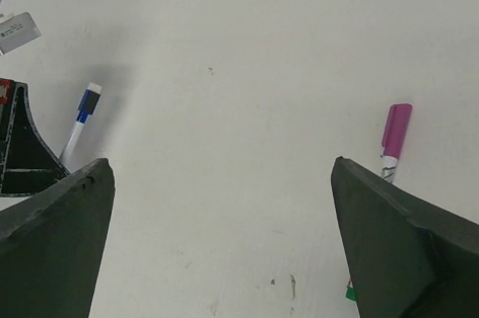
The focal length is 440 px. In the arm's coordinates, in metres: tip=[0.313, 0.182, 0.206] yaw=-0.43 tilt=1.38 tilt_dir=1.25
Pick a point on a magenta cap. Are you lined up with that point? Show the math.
Magenta cap: pixel (402, 109)
Where the gripper would land if lowered vertically: (368, 252)
Offset right in the picture ~ 0.040 m
Offset up in the picture ~ 0.094 m
Picture right, in the arm's axes = (cos(yaw), sin(yaw)) = (cos(-0.43), sin(-0.43)) = (0.909, -0.417)
Picture up, in the arm's axes = (-sin(yaw), cos(yaw)) = (0.417, 0.909)
Move = offset right * picture right + offset up * picture up = 0.040 * (0.909, -0.417) + 0.094 * (0.417, 0.909) = (0.076, 0.069) m
New position = tip + move = (0.313, 0.182) + (0.076, 0.069) = (0.389, 0.251) m
Length of the move = sqrt(0.076**2 + 0.069**2) = 0.103 m
Lined up (within 0.02 m)? 0.103 >= 0.02, so no
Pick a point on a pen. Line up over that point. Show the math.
Pen: pixel (91, 96)
Where the gripper would land if lowered vertically: (368, 252)
Offset right in the picture ~ -0.247 m
Offset up in the picture ~ 0.171 m
Picture right, in the arm's axes = (cos(yaw), sin(yaw)) = (cos(-0.43), sin(-0.43)) = (0.909, -0.417)
Picture up, in the arm's axes = (-sin(yaw), cos(yaw)) = (0.417, 0.909)
Move = offset right * picture right + offset up * picture up = -0.247 * (0.909, -0.417) + 0.171 * (0.417, 0.909) = (-0.153, 0.258) m
New position = tip + move = (0.313, 0.182) + (-0.153, 0.258) = (0.160, 0.440) m
Length of the move = sqrt((-0.153)**2 + 0.258**2) = 0.300 m
Already lined up (within 0.02 m)? 0.300 >= 0.02, so no
